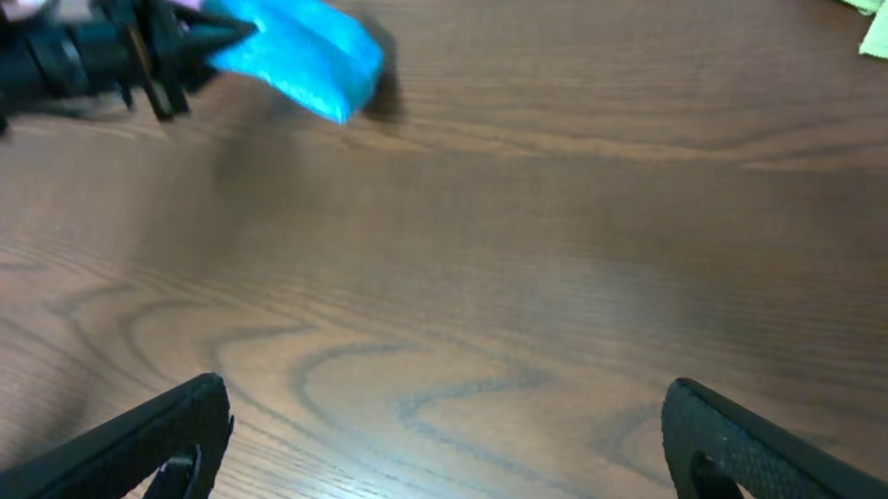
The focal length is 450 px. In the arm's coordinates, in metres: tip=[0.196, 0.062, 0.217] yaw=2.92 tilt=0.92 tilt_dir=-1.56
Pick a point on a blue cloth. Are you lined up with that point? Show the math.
Blue cloth: pixel (312, 54)
Spot straight below the gripper: (540, 451)
Error right in the image: about -0.159 m
Error up in the image: about 0.308 m
Image right, in the arm's axes = (cos(yaw), sin(yaw)) = (cos(2.92), sin(2.92)) = (-0.976, 0.220)
Image up, in the arm's axes = (-sin(yaw), cos(yaw)) = (-0.220, -0.976)
Move = error right * image right + error up * image up = -0.159 * (-0.976, 0.220) + 0.308 * (-0.220, -0.976) = (0.087, -0.336) m
Target = tip + move = (0.196, 0.062) + (0.087, -0.336) = (0.283, -0.274) m
Distance to move = sqrt(0.087^2 + (-0.336)^2) = 0.347 m
Lined up (within 0.02 m)? 0.347 >= 0.02, so no
